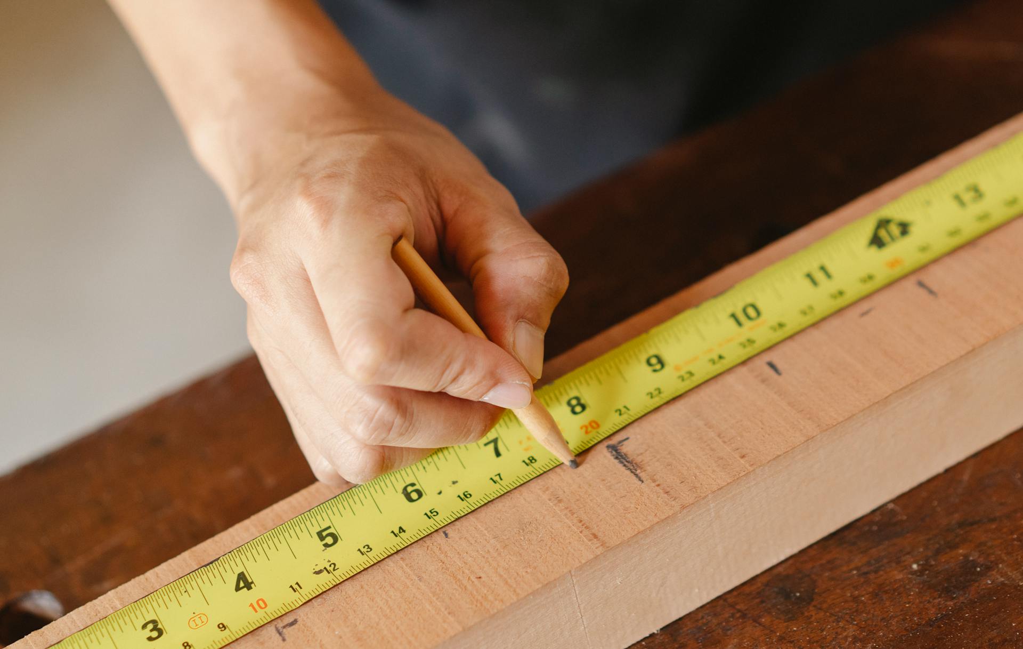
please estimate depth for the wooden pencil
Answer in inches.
It's 10.4 inches away.
